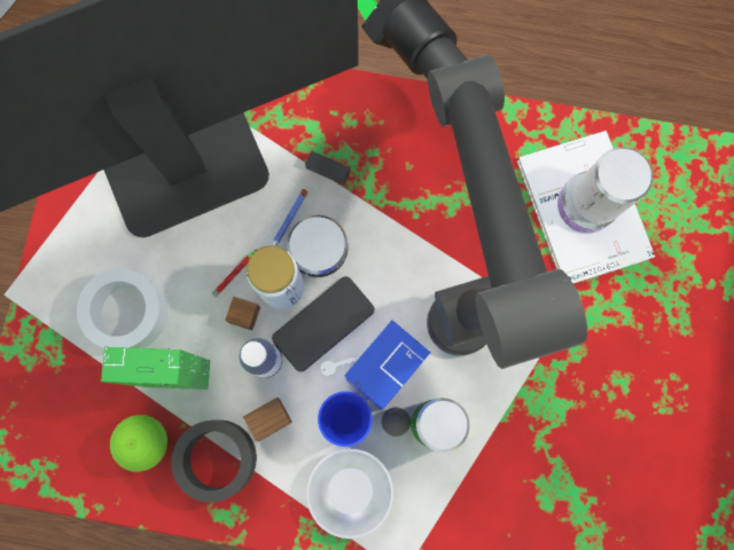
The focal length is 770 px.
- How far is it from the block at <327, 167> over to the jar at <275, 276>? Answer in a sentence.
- I'd say 0.222 m.
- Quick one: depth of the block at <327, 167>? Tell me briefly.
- About 1.107 m from the camera.
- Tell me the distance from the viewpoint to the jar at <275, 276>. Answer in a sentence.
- Its depth is about 0.959 m.
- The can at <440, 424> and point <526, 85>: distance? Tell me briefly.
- Estimated: 1.322 m.
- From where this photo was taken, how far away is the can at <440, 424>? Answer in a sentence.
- I'd say 0.948 m.
